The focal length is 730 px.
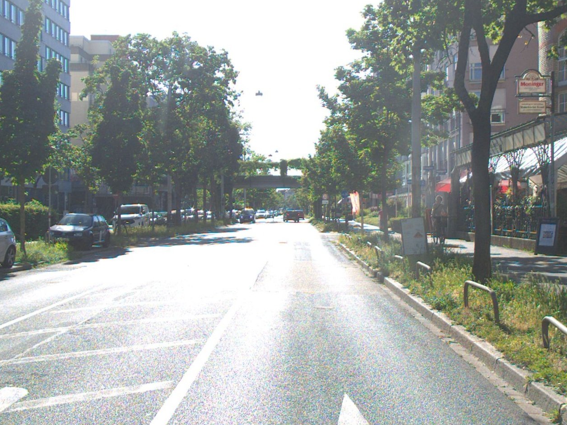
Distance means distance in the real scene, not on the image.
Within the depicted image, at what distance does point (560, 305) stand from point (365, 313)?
3486mm

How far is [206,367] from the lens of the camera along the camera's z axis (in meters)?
7.24

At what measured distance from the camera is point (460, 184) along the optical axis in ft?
104

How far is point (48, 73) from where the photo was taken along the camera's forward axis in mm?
25111

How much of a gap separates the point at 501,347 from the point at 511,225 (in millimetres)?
17285

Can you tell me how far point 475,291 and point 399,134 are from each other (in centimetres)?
1246

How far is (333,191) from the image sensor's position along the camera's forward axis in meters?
62.9

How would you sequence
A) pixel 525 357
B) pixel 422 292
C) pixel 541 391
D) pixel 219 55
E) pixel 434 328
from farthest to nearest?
pixel 219 55 → pixel 422 292 → pixel 434 328 → pixel 525 357 → pixel 541 391

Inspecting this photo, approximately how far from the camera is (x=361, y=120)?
81.7ft

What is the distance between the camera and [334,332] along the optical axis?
9.55 m

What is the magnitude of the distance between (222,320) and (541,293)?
4.44 meters

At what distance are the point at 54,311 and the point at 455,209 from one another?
23398mm

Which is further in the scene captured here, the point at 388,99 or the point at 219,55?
the point at 219,55

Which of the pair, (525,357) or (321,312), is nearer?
(525,357)

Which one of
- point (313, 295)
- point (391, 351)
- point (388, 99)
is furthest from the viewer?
point (388, 99)

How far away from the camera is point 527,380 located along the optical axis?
6.60 meters

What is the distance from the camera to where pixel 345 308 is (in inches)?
474

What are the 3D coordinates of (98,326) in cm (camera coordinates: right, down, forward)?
(-241, 142, 965)

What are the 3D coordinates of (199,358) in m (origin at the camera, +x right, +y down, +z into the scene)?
(-0.88, 1.46, 7.72)

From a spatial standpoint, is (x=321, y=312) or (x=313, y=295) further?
(x=313, y=295)

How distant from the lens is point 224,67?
175 feet

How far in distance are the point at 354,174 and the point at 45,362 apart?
25762 millimetres

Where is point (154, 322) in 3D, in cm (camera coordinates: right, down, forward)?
(-179, 146, 1021)
